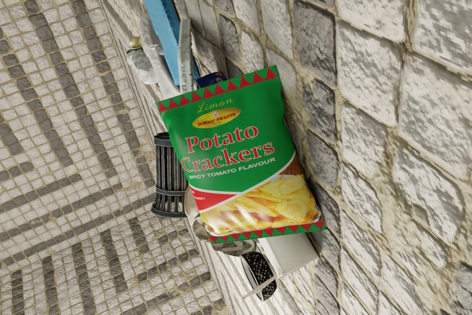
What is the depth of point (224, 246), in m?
1.07
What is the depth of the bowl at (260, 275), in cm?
104.3
